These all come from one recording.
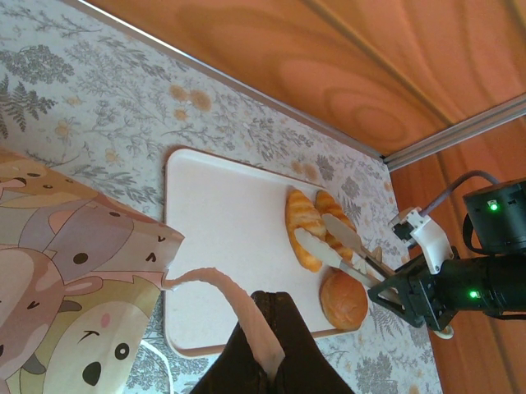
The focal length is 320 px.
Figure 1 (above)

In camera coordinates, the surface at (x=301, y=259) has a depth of 528 millimeters.
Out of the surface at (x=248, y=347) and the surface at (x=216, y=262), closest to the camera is the surface at (x=248, y=347).
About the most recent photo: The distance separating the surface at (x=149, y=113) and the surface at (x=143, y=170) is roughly 91 millimeters.
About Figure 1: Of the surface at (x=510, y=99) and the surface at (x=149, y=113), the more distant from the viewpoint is the surface at (x=510, y=99).
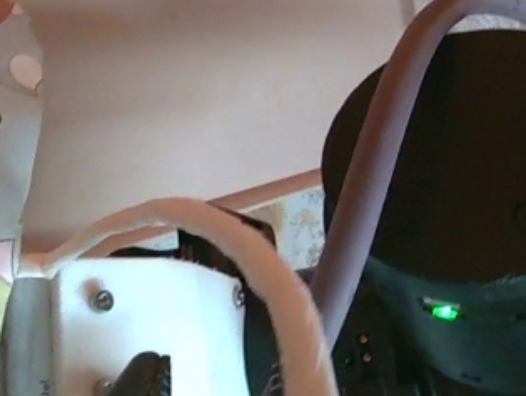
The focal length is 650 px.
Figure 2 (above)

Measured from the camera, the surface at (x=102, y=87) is 328 millimeters away.
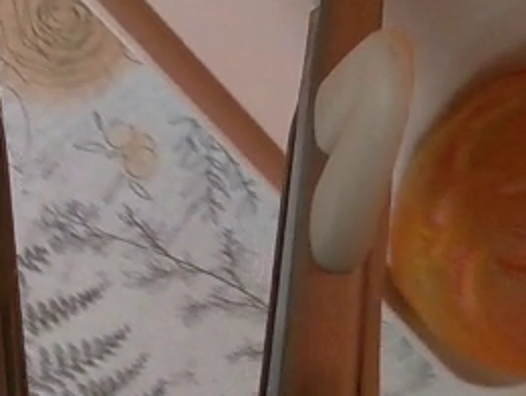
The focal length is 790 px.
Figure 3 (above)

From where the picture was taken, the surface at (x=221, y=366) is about 258 millimeters away.
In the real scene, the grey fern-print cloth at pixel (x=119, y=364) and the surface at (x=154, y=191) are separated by 61 millimeters, point to point.
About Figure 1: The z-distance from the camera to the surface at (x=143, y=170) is 411 millimeters.
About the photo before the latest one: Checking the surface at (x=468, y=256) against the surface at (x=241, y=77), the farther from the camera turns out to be the surface at (x=241, y=77).
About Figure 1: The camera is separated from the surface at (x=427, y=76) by 667 millimeters.
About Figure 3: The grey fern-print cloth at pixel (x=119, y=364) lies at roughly 247 millimeters from the camera.
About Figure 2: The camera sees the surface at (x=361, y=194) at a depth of 113 millimeters.
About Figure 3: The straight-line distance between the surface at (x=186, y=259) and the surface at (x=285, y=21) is 76 millimeters.
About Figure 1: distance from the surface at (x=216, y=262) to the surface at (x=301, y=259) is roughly 159 millimeters
